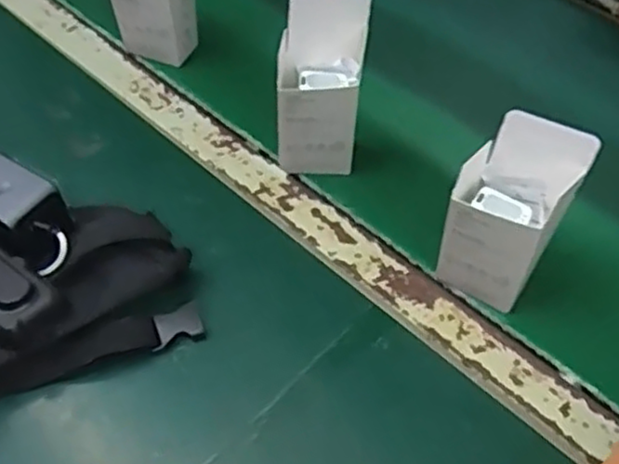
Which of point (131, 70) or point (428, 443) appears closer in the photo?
point (428, 443)

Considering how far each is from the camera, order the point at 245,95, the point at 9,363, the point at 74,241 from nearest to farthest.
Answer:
the point at 9,363, the point at 74,241, the point at 245,95

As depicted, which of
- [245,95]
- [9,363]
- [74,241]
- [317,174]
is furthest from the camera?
[245,95]

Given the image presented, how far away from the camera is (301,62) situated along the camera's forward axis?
55.9 cm

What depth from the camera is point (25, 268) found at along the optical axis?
19.34 inches

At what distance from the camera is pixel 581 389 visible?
1.660 feet

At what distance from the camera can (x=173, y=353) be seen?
0.51 meters

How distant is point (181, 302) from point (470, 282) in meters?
0.22

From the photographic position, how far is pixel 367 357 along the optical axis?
51.2 centimetres

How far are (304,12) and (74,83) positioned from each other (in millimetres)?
261

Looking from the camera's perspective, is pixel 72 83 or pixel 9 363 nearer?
pixel 9 363

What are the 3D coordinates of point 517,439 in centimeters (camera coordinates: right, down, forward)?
(14.0, 14.0, 48.2)

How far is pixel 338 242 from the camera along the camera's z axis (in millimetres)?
568

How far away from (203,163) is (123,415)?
223 millimetres

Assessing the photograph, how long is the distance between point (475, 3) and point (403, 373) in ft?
1.49

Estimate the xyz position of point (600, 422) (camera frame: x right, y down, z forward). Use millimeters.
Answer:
(197, 129, 483)

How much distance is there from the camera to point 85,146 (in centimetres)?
61.1

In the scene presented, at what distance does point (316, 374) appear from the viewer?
503mm

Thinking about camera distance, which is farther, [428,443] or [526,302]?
[526,302]

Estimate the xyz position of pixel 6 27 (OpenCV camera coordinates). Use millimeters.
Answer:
(-302, -204, 710)

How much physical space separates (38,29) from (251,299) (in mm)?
388

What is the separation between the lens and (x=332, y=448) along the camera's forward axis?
48.3 cm

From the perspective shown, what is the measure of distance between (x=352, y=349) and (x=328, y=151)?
174 mm
